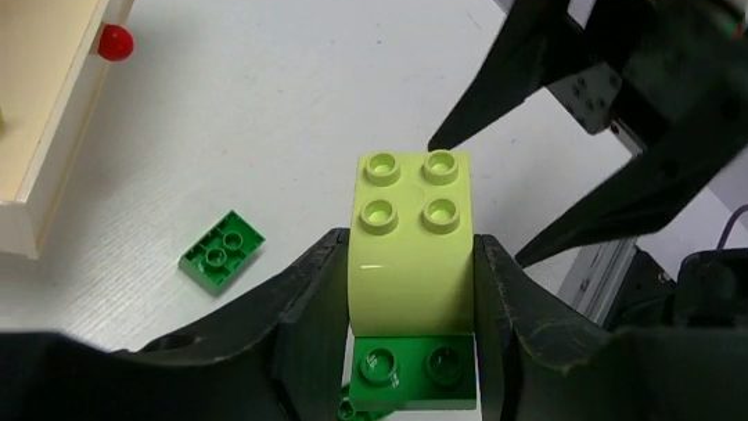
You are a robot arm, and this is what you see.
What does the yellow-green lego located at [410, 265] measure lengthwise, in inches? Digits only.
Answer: 2
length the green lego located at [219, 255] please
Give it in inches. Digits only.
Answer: 2
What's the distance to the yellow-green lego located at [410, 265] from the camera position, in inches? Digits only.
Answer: 5
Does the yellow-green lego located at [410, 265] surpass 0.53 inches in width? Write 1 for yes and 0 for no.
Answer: 1
